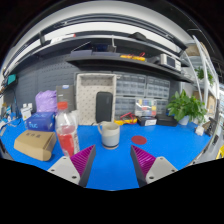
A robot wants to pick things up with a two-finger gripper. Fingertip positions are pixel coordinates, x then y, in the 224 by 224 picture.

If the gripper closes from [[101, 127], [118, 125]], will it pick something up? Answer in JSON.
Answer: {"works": false, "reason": "slips"}

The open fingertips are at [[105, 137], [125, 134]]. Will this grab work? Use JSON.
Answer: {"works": false, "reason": "slips"}

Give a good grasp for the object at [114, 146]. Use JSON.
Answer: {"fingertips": [[100, 130], [120, 131]]}

